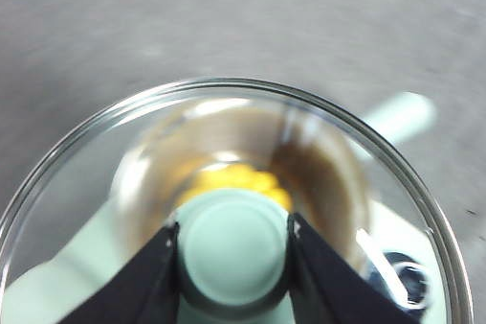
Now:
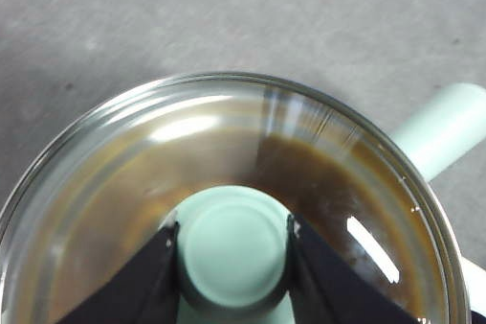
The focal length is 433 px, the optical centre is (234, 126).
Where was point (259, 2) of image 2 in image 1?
[280, 29]
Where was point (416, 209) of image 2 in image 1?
moved
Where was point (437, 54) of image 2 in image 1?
[415, 79]
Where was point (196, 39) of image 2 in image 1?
[229, 53]
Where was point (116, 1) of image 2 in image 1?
[173, 21]
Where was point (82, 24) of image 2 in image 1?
[148, 36]
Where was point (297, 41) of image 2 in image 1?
[305, 61]
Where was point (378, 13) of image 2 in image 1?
[371, 45]
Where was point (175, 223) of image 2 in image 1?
on the gripper
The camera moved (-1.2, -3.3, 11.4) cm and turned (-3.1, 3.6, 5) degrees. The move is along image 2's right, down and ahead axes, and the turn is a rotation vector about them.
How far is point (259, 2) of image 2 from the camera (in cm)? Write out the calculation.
Match in image 1: (280, 29)
Lens distortion: small
With the camera's turn undone = (280, 29) rotated by (3.1, -3.6, -5) degrees = (243, 2)
Disparity in x = 243 - 259 = -16 px
Pixels from centre = 243 - 234 = 9 px
Depth = (focal length × move right - pixels from centre × move ahead) / disparity = (433 × (-1.2) - 9 × 11.4) / (-16) = (-519.6 - 102.6) / (-16) = -622.2 / (-16) = 38.9 cm
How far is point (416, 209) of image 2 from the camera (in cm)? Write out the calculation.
Match in image 1: it moved, so can't triangulate
Estimated depth ≈ 16.0 cm
